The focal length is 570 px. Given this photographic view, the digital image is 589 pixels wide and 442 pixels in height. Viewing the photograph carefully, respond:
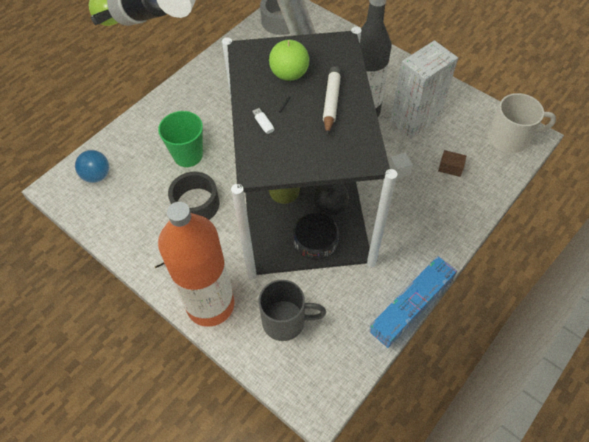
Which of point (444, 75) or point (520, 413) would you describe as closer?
point (520, 413)

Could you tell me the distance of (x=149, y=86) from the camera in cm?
238.3

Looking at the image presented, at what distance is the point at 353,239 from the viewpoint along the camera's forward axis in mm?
1088

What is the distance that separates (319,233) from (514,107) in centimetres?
51.5

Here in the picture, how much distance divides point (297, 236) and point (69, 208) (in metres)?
0.468

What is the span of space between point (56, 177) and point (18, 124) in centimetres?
128.9

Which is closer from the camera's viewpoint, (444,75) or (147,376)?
(444,75)

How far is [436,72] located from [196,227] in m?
0.580

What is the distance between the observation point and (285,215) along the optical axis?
1.118m

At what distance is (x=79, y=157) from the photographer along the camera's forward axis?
1134 millimetres

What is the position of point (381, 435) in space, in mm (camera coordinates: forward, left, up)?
(1653, -249, -616)

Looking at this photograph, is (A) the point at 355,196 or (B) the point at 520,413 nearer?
(B) the point at 520,413

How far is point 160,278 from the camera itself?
106.2 centimetres

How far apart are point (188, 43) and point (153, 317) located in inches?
50.25

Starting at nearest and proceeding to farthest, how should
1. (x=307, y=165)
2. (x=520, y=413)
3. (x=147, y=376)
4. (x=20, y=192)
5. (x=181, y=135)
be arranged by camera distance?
(x=520, y=413) < (x=307, y=165) < (x=181, y=135) < (x=147, y=376) < (x=20, y=192)

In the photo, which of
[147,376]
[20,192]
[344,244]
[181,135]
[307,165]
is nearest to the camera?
[307,165]

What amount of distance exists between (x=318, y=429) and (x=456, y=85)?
0.819 m

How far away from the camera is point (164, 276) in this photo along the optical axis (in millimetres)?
1065

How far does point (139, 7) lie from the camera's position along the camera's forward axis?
1.042 meters

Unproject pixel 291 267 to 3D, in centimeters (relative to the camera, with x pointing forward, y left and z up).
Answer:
(105.8, 0.6, -8.6)

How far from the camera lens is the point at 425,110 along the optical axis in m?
1.176

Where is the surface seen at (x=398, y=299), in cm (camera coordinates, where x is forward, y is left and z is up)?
(99.5, -18.1, -13.6)

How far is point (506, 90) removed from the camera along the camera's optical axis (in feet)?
7.701
